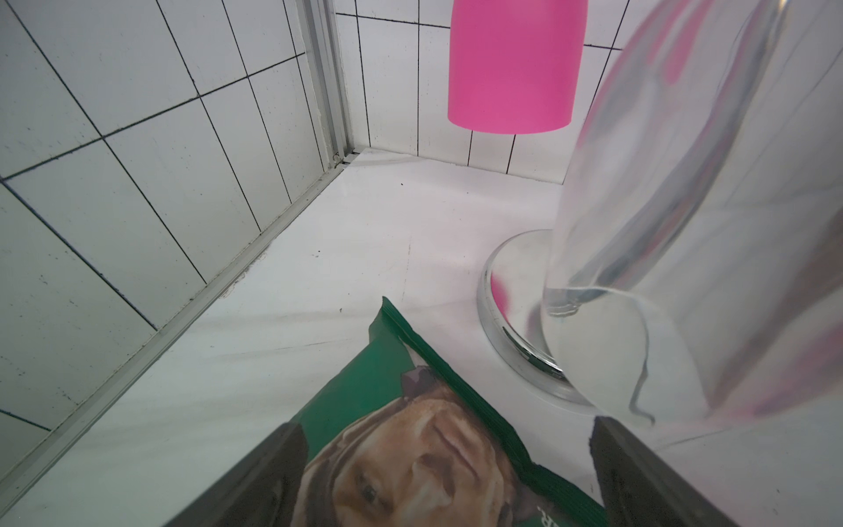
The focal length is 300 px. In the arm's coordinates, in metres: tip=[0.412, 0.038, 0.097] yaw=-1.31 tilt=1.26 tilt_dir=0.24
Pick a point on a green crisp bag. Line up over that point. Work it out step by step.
Green crisp bag: at (417, 456)
Where the gripper would land: (428, 461)
Gap right in the image ~ -0.005 m
Gap up in the image ~ 0.001 m
Image right, in the arm's axes = (cos(yaw), sin(yaw)) = (cos(-1.31), sin(-1.31)) = (0.258, -0.966)
Image up, in the arm's axes = (-sin(yaw), cos(yaw)) = (0.966, 0.258)
Move = gap right * image right + gap up * image up = -0.005 * (0.258, -0.966) + 0.001 * (0.966, 0.258) = (0.000, 0.005) m
Goal = tip + move = (0.412, 0.038) + (0.000, 0.005) = (0.412, 0.043) m
Distance to move = sqrt(0.000**2 + 0.005**2) = 0.005 m
Lined up already (within 0.02 m)? 0.005 < 0.02, so yes
